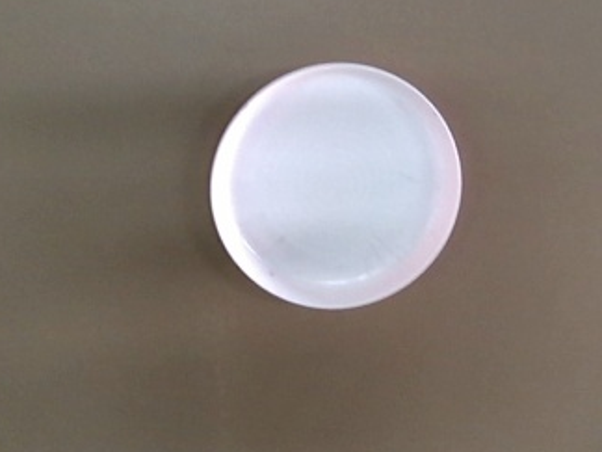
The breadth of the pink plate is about 7.3 inches.
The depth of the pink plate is 21.3 inches.
